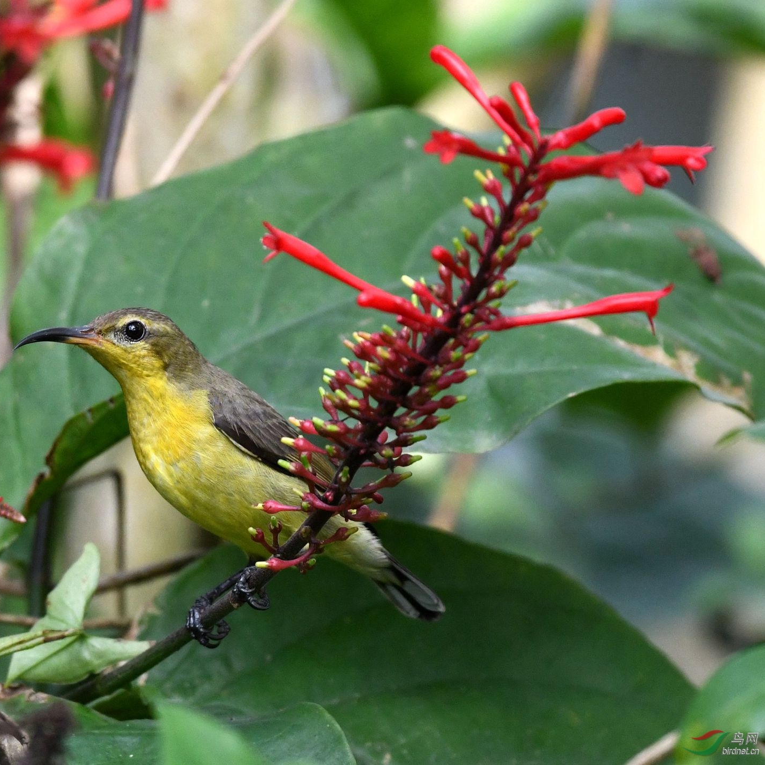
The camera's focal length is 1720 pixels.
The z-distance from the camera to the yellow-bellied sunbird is 15.9in.
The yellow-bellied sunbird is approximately 1.3in in width.
